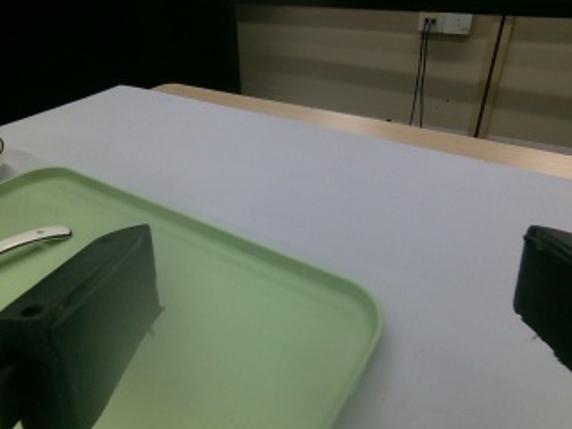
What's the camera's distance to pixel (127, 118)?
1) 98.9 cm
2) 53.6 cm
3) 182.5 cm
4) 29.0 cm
2) 53.6 cm

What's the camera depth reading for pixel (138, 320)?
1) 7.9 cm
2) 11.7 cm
1) 7.9 cm

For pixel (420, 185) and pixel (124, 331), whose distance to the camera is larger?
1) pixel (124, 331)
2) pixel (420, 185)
2) pixel (420, 185)

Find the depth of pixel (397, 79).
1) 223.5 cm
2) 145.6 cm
2) 145.6 cm

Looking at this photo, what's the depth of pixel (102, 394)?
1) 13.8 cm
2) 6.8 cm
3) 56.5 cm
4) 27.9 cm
2) 6.8 cm

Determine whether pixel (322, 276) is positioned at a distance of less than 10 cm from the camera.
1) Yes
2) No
2) No

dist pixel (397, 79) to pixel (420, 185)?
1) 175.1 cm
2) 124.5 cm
2) 124.5 cm

